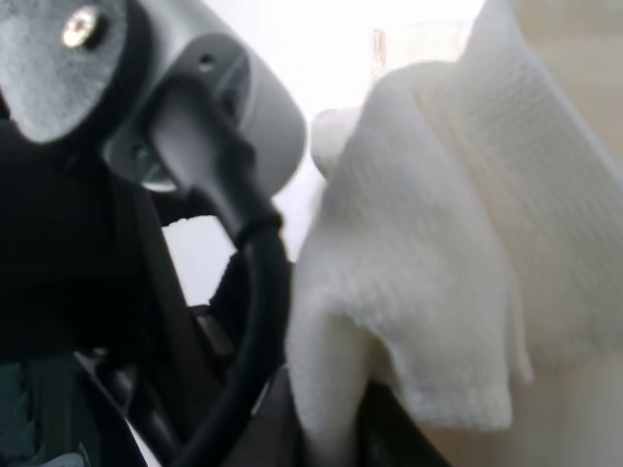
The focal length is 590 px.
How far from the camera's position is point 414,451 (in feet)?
0.278

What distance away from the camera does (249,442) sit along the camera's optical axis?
88 mm

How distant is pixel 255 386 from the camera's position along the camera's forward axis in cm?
10.6

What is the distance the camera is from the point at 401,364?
0.092 m

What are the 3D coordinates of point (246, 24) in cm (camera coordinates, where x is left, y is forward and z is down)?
(3.2, 28.8, -10.2)

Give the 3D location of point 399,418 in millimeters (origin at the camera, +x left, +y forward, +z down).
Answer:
(-13, 94, 29)

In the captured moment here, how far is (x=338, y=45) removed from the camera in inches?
9.05

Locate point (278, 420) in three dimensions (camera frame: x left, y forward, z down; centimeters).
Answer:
(0.6, 9.4, 2.9)

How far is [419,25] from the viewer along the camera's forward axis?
0.192 meters

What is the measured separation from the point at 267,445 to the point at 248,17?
0.241 m

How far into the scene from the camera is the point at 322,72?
239 millimetres

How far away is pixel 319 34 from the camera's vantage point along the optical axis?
0.239 metres

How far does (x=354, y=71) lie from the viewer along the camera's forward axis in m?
0.222

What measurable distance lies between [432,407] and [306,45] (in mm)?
188
